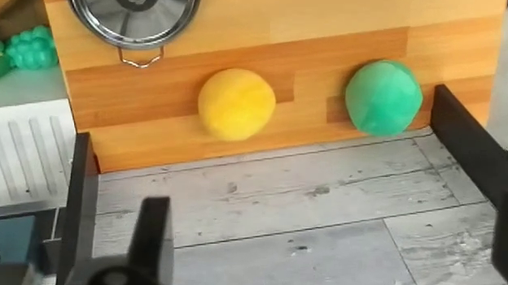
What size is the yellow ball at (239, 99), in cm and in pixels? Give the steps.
Actual size ≈ 6.7 cm
Edges: (208, 131), (261, 78)
Size in the image = sqrt((261 - 208)^2 + (131 - 78)^2) = 75 px
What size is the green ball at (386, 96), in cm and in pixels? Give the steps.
Actual size ≈ 6.3 cm
Edges: (347, 110), (419, 86)
Size in the image = sqrt((419 - 347)^2 + (110 - 86)^2) = 76 px
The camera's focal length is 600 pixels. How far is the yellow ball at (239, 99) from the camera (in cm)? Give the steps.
Depth = focal length * actual size / size in the image = 600 * 6.7 / 75 = 53.6 cm
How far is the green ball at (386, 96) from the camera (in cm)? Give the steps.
Depth = focal length * actual size / size in the image = 600 * 6.3 / 76 = 49.7 cm
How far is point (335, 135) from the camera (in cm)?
56.8
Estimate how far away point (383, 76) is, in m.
0.501
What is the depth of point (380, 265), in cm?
41.2
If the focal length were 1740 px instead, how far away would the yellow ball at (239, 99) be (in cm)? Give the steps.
Depth = focal length * actual size / size in the image = 1740 * 6.7 / 75 = 155.4 cm
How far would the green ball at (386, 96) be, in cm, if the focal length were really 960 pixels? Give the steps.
Depth = focal length * actual size / size in the image = 960 * 6.3 / 76 = 79.6 cm
